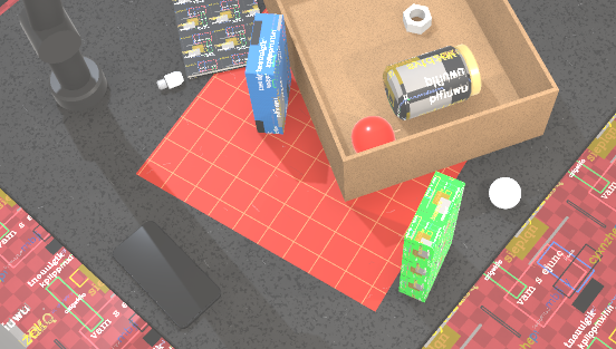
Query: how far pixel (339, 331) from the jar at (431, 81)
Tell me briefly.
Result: Somewhere around 36 cm.
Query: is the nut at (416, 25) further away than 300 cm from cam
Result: nope
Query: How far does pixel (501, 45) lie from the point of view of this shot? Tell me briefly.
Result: I'd say 129 cm.
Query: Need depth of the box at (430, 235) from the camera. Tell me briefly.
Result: Around 101 cm.
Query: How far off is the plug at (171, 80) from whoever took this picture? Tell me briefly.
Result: That's 132 cm.
